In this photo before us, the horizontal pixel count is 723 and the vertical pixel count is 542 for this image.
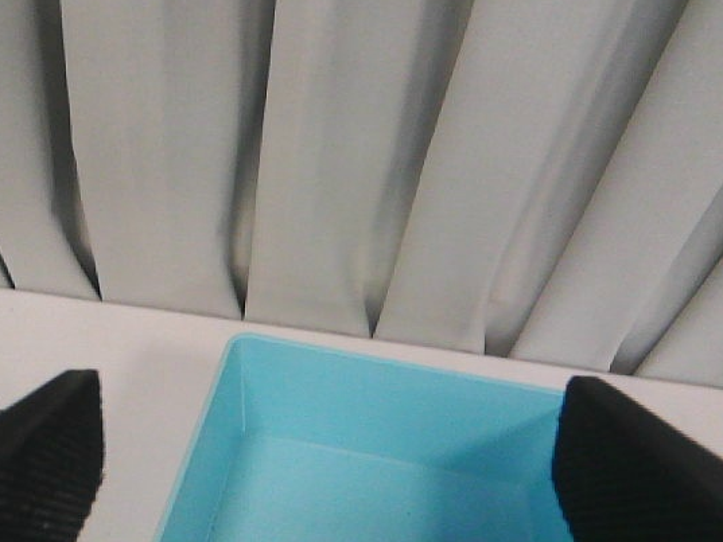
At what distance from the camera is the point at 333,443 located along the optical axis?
0.50 metres

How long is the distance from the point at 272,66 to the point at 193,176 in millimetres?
106

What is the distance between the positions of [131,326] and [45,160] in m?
0.17

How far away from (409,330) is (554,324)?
11.9cm

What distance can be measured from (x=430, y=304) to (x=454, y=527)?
0.17 meters

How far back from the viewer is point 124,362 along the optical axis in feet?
1.77

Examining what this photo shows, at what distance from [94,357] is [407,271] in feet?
0.87

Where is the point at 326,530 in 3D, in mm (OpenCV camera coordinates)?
(-24, 176, 454)

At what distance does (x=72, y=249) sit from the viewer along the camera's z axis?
1.760 feet

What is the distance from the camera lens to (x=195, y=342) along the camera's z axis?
22.20 inches

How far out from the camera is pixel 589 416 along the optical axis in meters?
0.11

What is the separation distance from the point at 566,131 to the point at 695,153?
7.8 centimetres

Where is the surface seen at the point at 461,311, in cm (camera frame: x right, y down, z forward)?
(8.2, 3.3, 55.2)

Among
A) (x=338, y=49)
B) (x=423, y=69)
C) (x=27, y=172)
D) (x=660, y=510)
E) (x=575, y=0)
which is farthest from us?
(x=27, y=172)

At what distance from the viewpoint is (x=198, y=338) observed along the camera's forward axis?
1.864 ft

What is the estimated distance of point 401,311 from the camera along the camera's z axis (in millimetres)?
562

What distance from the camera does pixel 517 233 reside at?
0.50m

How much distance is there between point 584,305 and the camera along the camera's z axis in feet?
1.76

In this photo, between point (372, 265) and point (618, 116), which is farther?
point (372, 265)

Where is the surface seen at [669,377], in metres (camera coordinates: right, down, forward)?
(0.273, 0.094, 0.608)

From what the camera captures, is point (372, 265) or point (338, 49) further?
point (372, 265)

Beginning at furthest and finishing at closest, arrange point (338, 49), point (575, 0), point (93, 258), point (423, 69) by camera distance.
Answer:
point (93, 258) > point (423, 69) > point (338, 49) > point (575, 0)

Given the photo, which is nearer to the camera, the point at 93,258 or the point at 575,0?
the point at 575,0
